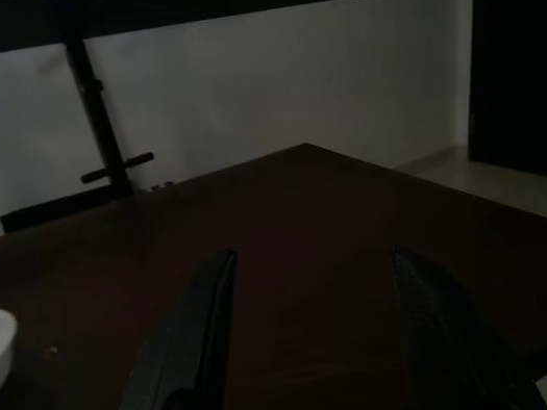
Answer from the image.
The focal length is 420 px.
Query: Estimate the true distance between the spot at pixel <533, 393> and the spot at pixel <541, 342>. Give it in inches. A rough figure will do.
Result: 11 inches
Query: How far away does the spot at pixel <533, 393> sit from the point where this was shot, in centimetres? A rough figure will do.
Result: 7 centimetres
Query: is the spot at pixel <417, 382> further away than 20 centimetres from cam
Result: No
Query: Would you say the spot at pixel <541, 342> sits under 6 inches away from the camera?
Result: No
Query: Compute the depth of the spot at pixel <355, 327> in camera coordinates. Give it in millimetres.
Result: 322 millimetres
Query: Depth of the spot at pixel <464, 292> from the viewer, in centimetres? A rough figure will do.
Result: 9 centimetres
